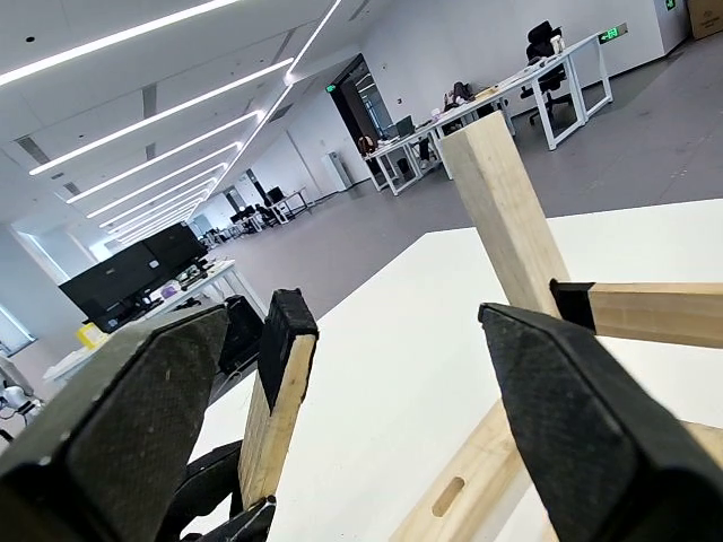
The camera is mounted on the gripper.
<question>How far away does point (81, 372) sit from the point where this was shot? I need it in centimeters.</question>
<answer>6.5 centimeters</answer>
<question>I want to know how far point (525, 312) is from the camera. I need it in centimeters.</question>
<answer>8.4 centimeters</answer>
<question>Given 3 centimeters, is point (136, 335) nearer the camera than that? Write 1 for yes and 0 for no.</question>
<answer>0</answer>
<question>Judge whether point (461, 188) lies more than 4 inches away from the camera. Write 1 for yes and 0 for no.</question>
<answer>1</answer>
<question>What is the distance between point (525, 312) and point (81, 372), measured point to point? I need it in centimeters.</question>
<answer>9.6 centimeters</answer>
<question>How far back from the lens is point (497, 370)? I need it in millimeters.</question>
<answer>88 millimeters</answer>
